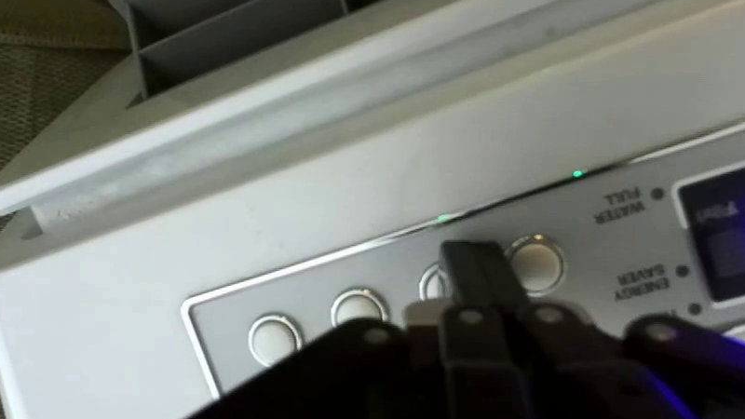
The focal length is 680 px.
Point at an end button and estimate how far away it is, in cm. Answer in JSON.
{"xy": [274, 340], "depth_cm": 19.6}
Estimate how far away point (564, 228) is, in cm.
17.3
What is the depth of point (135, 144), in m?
0.20
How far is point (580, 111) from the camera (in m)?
0.17
